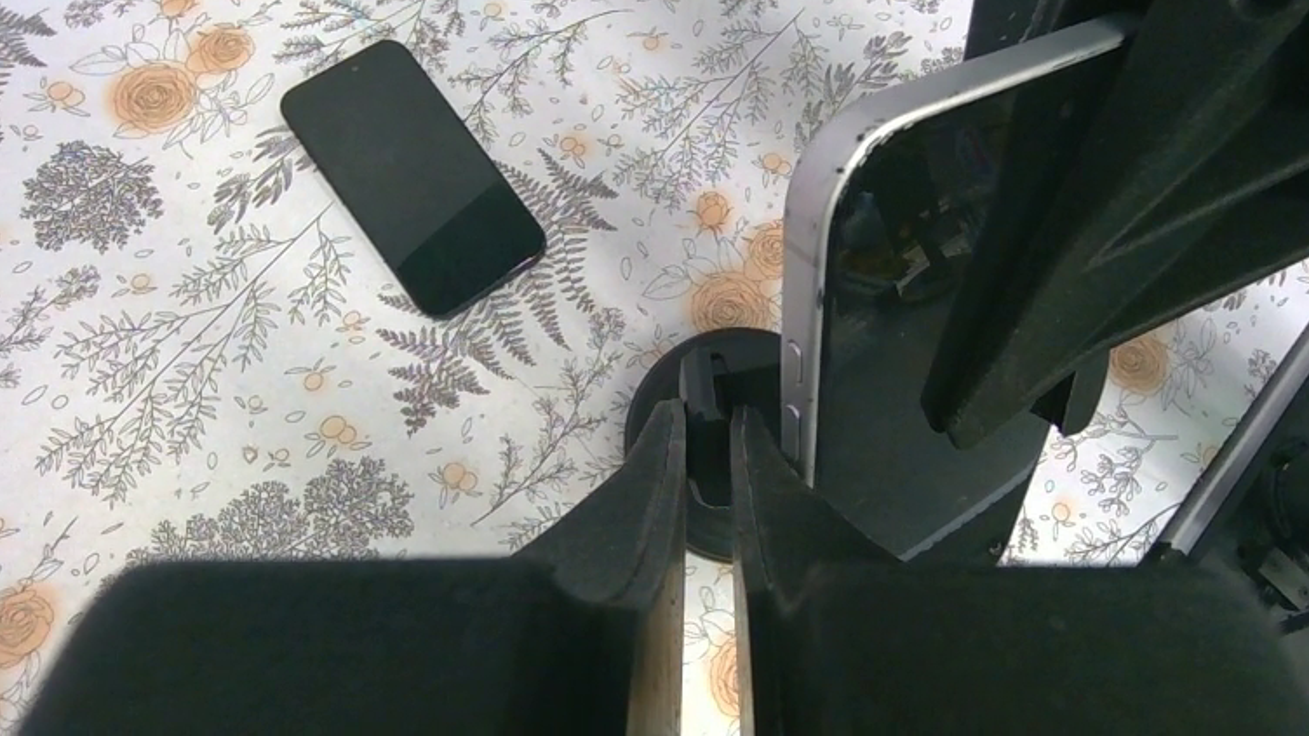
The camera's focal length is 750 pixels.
breadth of the phone seen at (420,187) = 7.1 cm
